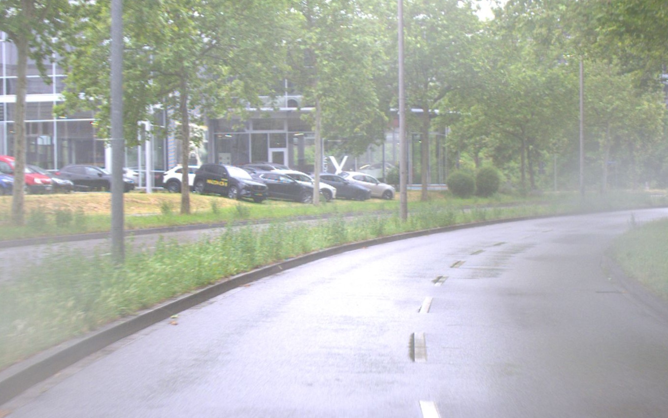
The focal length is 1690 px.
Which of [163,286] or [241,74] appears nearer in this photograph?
[163,286]

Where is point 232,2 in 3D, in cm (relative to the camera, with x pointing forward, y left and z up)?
(5879, 352, 716)

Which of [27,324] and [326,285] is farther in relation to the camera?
[326,285]

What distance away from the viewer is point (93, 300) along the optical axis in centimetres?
1622

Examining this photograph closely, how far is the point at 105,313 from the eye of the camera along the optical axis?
1626 centimetres

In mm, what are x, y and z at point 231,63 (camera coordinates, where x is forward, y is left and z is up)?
(64205, 3897, 5480)

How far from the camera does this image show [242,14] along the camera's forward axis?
57.9 m

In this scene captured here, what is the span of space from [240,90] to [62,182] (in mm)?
8985

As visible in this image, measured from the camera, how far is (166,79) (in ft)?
203

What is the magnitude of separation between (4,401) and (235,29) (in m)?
53.7

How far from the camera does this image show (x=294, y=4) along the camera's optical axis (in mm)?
62866

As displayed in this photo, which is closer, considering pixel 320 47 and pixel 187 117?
pixel 187 117

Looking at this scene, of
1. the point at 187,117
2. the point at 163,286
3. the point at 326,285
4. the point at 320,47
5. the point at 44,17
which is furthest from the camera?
the point at 320,47

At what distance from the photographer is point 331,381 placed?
13.9 m

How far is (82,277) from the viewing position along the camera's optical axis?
17.4m

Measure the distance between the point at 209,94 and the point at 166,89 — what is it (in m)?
4.24

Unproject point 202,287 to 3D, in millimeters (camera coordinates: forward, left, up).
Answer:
(22390, 1749, -1029)

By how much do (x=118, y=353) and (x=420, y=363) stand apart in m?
2.89

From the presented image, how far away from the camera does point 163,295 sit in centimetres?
1949

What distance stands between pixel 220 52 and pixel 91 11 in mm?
12778

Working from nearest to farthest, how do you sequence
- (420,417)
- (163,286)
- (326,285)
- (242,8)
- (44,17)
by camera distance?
(420,417)
(163,286)
(326,285)
(44,17)
(242,8)

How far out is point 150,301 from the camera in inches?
749

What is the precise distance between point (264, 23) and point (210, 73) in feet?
8.98
